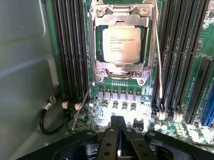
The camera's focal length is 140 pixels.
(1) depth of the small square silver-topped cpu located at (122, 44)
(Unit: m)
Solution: 0.156 m.
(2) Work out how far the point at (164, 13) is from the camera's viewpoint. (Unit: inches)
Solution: 5.5 in.
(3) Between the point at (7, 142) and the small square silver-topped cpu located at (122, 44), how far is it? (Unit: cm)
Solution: 15.5 cm.
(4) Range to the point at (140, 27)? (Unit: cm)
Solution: 14.6 cm.
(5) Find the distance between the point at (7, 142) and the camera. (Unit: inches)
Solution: 5.1 in.
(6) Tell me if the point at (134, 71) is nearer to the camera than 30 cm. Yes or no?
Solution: Yes.
